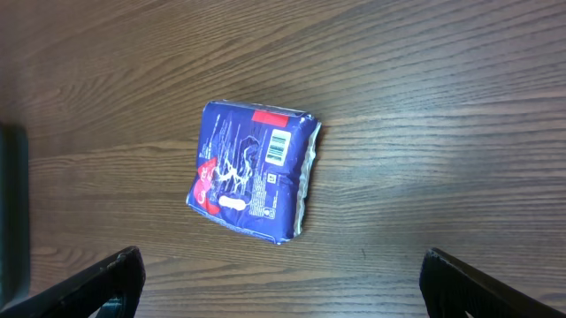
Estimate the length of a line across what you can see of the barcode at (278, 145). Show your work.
Real size ≈ 3.2 cm
Edges: (274, 163), (282, 130)
Size in the image = √((282 − 274)² + (163 − 130)²) = 34 px
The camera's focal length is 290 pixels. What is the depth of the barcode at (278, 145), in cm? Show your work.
Depth = focal length × real size / size in the image = 290 × 3.2 / 34 = 27.3 cm
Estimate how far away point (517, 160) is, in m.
0.25
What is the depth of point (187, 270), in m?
0.39
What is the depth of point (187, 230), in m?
0.39
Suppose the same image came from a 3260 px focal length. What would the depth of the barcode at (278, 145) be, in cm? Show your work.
Depth = focal length × real size / size in the image = 3260 × 3.2 / 34 = 306.8 cm
